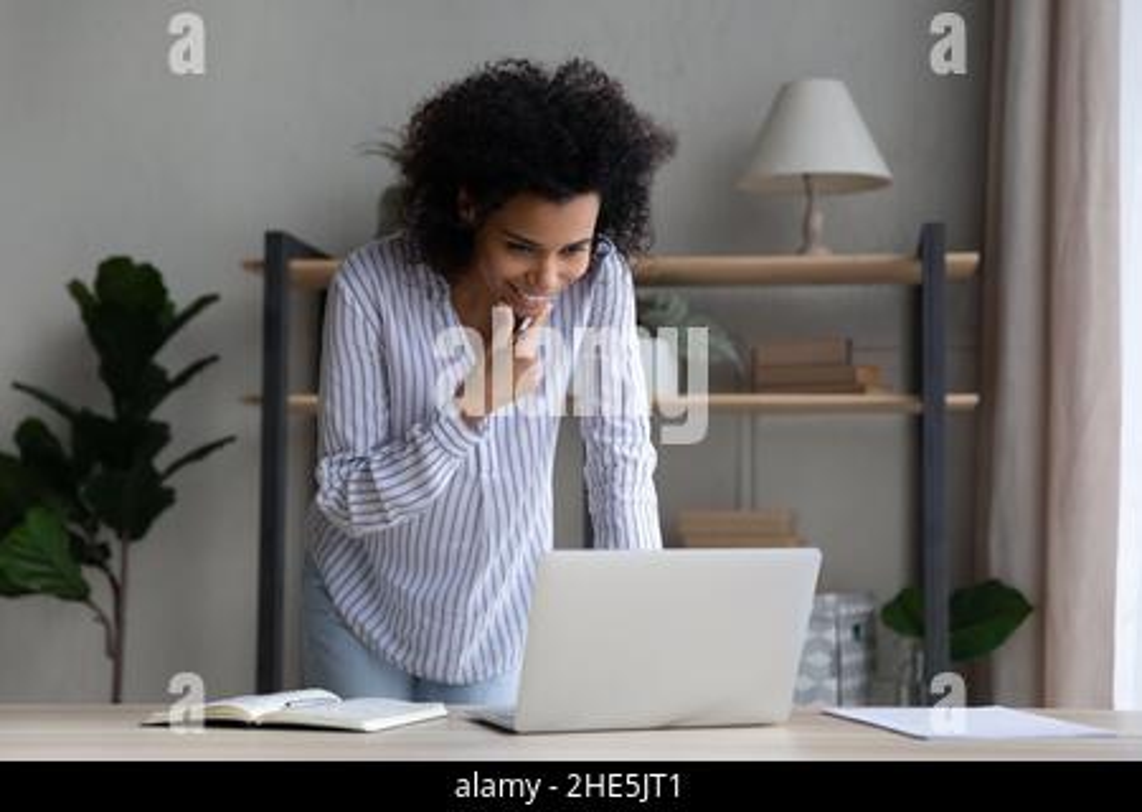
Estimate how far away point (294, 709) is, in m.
1.835
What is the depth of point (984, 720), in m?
1.881
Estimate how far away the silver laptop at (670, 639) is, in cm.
178.0
